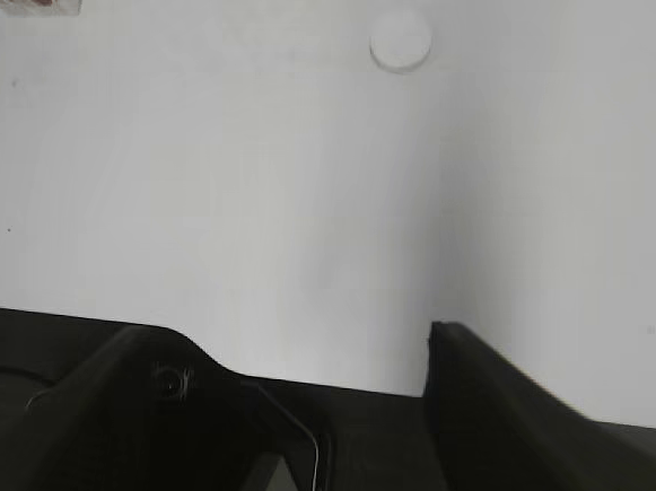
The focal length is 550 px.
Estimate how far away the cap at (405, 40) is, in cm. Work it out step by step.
True size ≈ 4.0 cm
Opposite edges: (369, 40), (431, 40)
Size in pixels = 431 - 369 = 62 px
Distance from the camera = focal length * true size / size in pixels = 550 * 4.0 / 62 = 35.5 cm
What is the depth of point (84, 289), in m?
0.375
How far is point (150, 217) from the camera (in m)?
0.376
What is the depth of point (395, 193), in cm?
35.9
